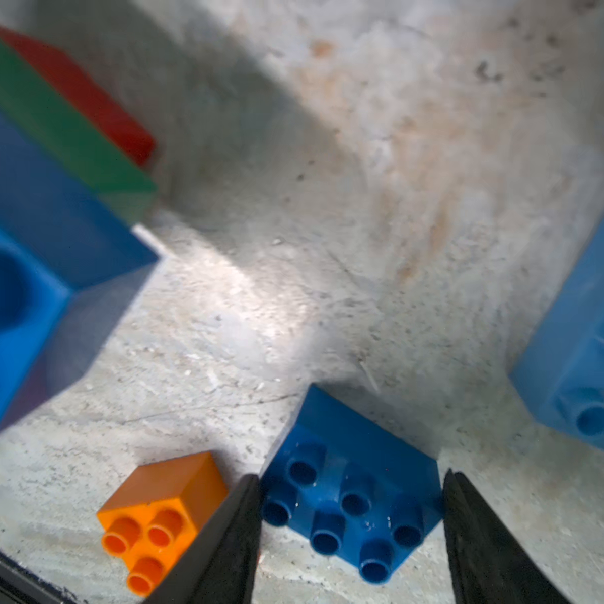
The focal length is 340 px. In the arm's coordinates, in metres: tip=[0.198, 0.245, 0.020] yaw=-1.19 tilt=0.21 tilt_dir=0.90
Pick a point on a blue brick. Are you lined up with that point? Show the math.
Blue brick: at (349, 503)
Going straight down, the gripper lands at: (344, 492)
Offset right in the image ≈ 0.003 m
Offset up in the image ≈ 0.001 m
Image right, in the arm's axes = (cos(yaw), sin(yaw)) = (cos(-1.19), sin(-1.19)) = (0.372, -0.928)
Image up, in the arm's axes = (-sin(yaw), cos(yaw)) = (0.928, 0.372)
Move = offset right × image right + offset up × image up = 0.003 × (0.372, -0.928) + 0.001 × (0.928, 0.372) = (0.002, -0.002) m
Goal = tip + move = (0.198, 0.245) + (0.002, -0.002) = (0.200, 0.243) m
Length of the move = √(0.002² + (-0.002)²) = 0.003 m
Lined up (within 0.02 m)? 0.003 < 0.02, so yes
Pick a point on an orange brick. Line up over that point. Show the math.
Orange brick: at (161, 512)
Going straight down, the gripper lands at: (344, 492)
Offset right in the image ≈ -0.056 m
Offset up in the image ≈ -0.013 m
Image right, in the arm's axes = (cos(yaw), sin(yaw)) = (cos(-1.19), sin(-1.19)) = (0.372, -0.928)
Image up, in the arm's axes = (-sin(yaw), cos(yaw)) = (0.928, 0.372)
Move = offset right × image right + offset up × image up = -0.056 × (0.372, -0.928) + (-0.013) × (0.928, 0.372) = (-0.033, 0.047) m
Goal = tip + move = (0.198, 0.245) + (-0.033, 0.047) = (0.165, 0.292) m
Length of the move = √((-0.033)² + 0.047²) = 0.057 m
Lined up before the move (within 0.02 m)? 0.057 ≥ 0.02, so no
